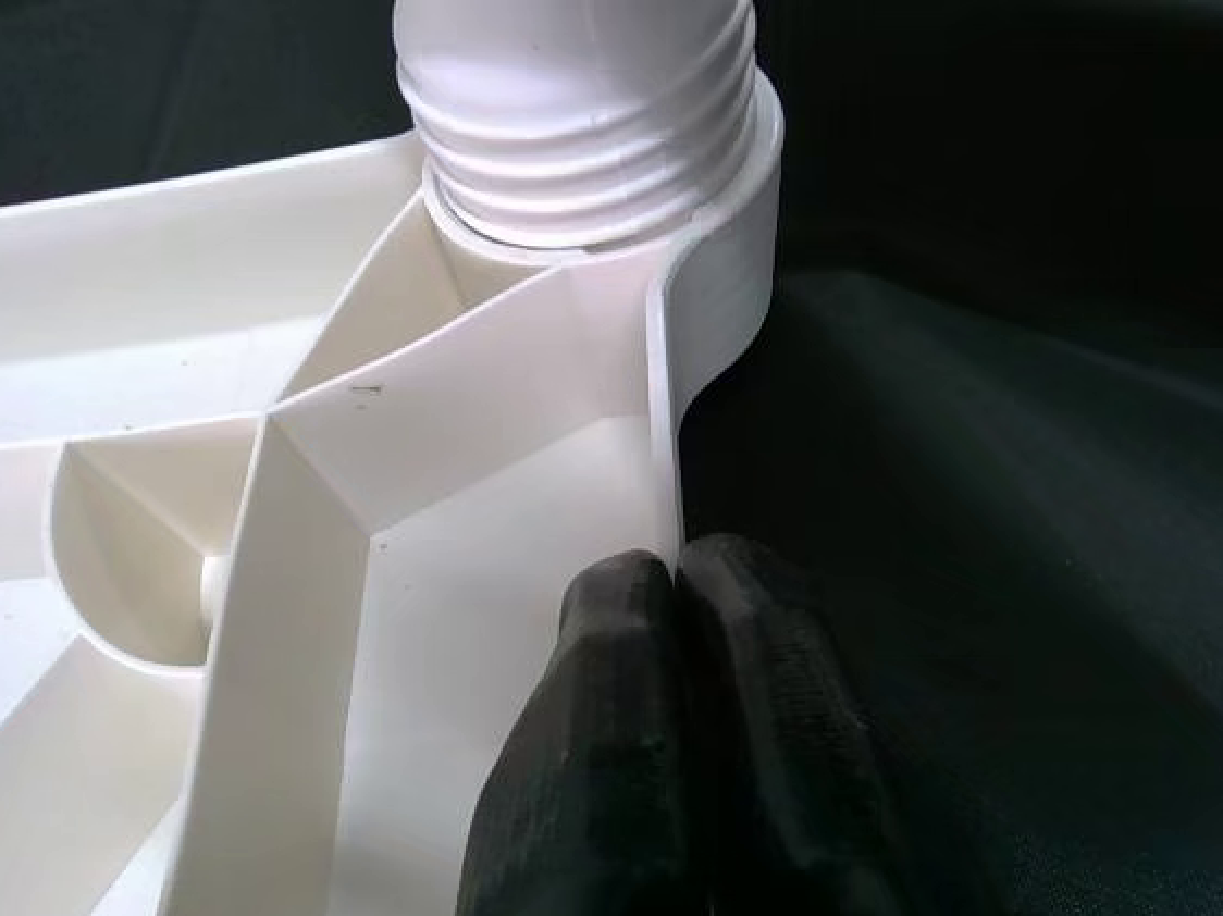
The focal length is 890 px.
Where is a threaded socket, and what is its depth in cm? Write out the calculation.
Pixel: (573, 129)
Edge pixels: (416, 127), (745, 127)
Size in the image = 745 − 416 = 329 px
Real size ≈ 4.6 cm
Distance from the camera = focal length × real size / size in the image = 890 × 4.6 / 329 = 12.4 cm
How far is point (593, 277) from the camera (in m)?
0.136
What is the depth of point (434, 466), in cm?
15.6
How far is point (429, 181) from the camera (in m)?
0.154
